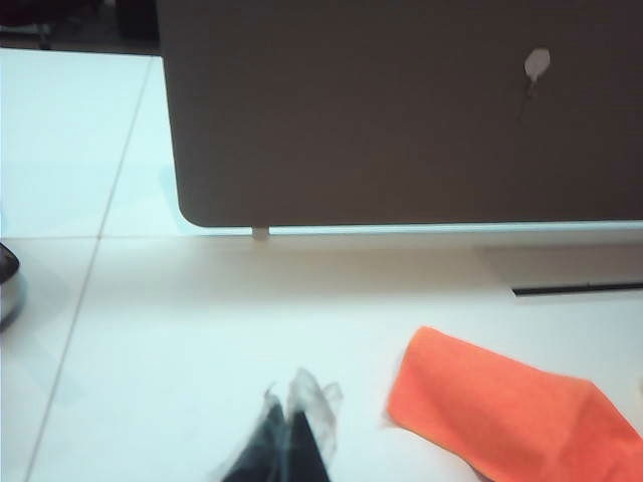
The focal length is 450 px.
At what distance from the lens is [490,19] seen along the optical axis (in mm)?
486

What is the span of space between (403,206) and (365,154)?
10.5cm

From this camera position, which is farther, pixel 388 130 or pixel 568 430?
pixel 388 130

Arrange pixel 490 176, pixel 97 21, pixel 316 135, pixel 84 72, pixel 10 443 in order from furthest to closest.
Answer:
pixel 97 21 → pixel 84 72 → pixel 490 176 → pixel 316 135 → pixel 10 443

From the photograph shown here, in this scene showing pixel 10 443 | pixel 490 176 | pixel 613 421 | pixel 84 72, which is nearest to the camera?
pixel 10 443

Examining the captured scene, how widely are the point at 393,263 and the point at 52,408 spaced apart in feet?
1.337

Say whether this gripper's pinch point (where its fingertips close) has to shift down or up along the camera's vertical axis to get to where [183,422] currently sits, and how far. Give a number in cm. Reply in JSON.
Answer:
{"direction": "down", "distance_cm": 12.1}

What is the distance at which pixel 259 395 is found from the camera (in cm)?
43.3

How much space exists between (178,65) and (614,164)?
0.591m

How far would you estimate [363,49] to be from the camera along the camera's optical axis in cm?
47.9

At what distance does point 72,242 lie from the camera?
1.861 feet

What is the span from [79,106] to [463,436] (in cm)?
85.5

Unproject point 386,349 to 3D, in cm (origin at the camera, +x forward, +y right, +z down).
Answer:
(49.5, 6.1, 11.7)

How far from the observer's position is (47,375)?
42.3 centimetres

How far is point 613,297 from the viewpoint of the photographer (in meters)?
0.610

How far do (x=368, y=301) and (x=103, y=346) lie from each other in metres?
0.289

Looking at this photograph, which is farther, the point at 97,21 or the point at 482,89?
the point at 97,21

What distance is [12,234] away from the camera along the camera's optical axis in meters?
0.565

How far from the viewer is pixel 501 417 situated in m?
0.379

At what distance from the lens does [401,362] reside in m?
0.484

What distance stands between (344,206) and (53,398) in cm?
37.9

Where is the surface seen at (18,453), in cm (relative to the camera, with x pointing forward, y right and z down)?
(36.3, -24.9, 16.9)

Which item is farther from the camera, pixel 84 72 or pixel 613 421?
pixel 84 72

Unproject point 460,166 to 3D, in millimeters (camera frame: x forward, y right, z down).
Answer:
(601, 172, -100)

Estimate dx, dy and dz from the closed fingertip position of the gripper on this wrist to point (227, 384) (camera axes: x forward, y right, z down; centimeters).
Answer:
(34.3, -8.9, 9.8)

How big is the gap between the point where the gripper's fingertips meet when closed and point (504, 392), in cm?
34.9

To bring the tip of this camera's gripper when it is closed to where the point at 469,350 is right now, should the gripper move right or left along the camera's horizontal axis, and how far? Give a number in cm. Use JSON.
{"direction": "right", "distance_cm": 14.0}
